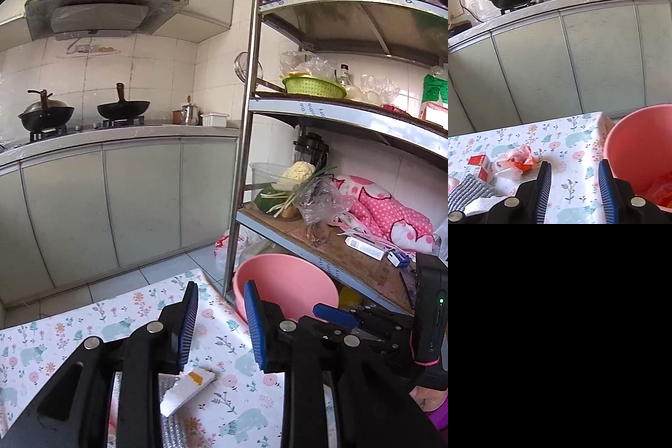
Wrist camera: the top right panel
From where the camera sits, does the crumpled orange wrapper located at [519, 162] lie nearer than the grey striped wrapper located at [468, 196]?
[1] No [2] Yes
[1] No
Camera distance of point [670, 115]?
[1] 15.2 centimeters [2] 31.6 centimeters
[2] 31.6 centimeters
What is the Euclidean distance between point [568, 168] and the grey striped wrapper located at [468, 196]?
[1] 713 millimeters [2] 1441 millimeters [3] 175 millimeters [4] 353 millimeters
[3] 175 millimeters
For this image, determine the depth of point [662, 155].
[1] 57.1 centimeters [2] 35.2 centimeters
[2] 35.2 centimeters
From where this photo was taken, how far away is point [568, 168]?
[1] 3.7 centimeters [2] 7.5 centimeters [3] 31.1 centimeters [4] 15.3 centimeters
[3] 31.1 centimeters
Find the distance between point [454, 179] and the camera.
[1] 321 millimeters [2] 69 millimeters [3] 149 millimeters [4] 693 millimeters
[1] 321 millimeters
